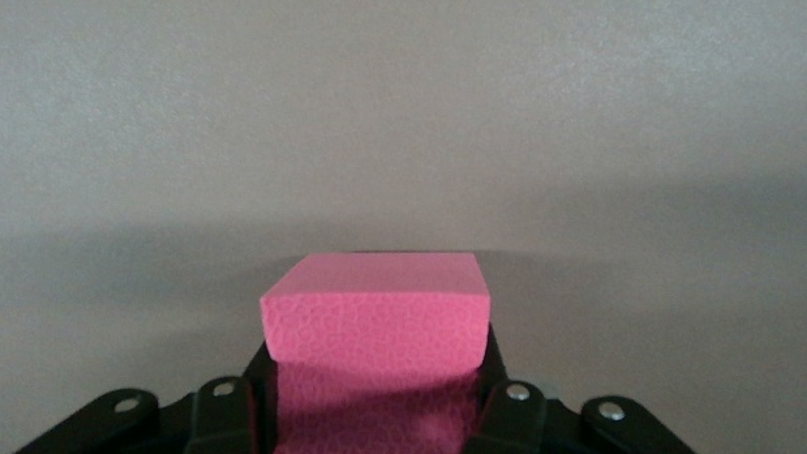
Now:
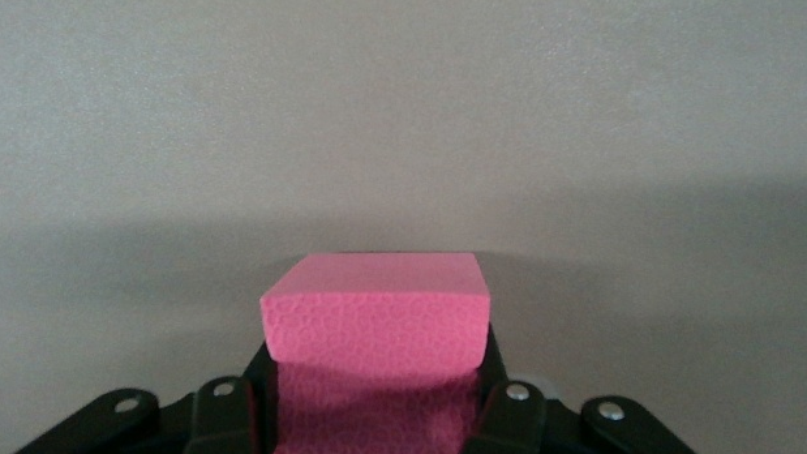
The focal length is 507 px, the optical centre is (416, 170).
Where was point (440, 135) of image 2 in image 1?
[458, 171]
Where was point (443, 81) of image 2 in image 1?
[461, 119]
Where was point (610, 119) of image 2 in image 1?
[622, 154]
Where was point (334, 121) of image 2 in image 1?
[355, 159]
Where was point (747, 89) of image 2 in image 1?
[754, 124]
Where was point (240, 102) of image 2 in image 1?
[264, 141]
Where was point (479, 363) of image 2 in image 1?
on the gripper
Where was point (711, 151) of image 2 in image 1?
[719, 184]
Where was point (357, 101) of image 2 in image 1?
[378, 139]
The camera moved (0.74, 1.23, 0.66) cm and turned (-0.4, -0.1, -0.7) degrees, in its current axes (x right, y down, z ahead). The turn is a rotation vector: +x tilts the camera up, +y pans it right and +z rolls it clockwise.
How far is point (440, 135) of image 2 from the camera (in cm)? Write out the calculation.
Same point in image 1: (458, 171)
Lens distortion: small
Without the rotation = (458, 171) rotated by (0.4, 0.1, 0.7) degrees = (459, 168)
Parallax in y = 168 − 135 = 33 px
Pixels from centre = 168 − 170 = -2 px
Depth = (focal length × move down − pixels from centre × move ahead) ÷ parallax = (507 × 1.23 − (-2) × 0.66) ÷ 33 = (623.61 − (-1.32)) ÷ 33 = 624.93 ÷ 33 = 18.9 cm
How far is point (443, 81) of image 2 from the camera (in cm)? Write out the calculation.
Same point in image 1: (461, 119)
Lens distortion: small
Without the rotation = (461, 119) rotated by (0.4, 0.1, 0.7) degrees = (463, 116)
Parallax in y = 116 − 81 = 35 px
Pixels from centre = 116 − 170 = -54 px
Depth = (focal length × move down − pixels from centre × move ahead) ÷ parallax = (507 × 1.23 − (-54) × 0.66) ÷ 35 = (623.61 − (-35.64)) ÷ 35 = 659.25 ÷ 35 = 18.8 cm
